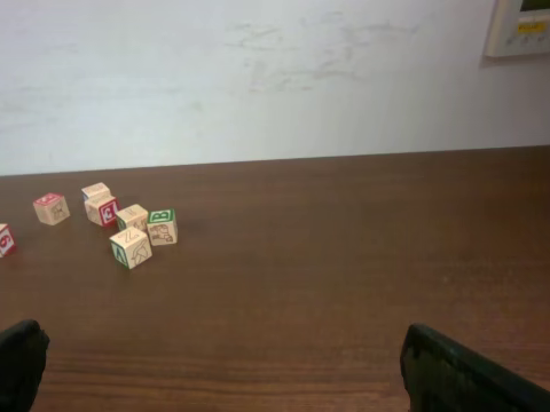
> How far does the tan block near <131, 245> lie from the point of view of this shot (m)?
0.390 meters.
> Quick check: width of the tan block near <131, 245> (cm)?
4.1 centimeters.
